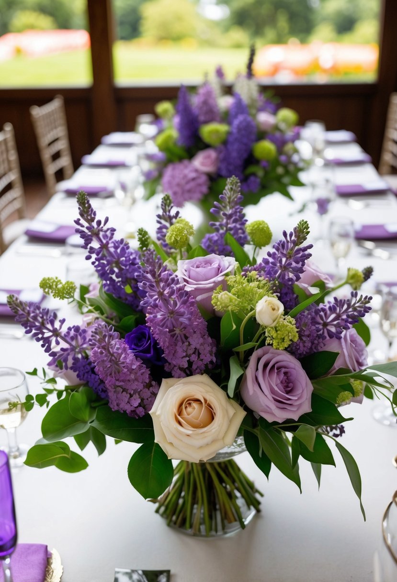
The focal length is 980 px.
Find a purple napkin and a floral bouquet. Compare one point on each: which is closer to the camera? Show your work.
Purple napkin: at (359, 189), depth ≈ 300.1 cm
Floral bouquet: at (223, 143), depth ≈ 248.3 cm
Depths: 248.3 < 300.1
Answer: floral bouquet
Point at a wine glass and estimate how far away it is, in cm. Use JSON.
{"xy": [341, 239], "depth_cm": 234.5}
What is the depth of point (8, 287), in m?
2.32
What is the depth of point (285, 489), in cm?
173.9
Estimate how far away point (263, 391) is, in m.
1.49
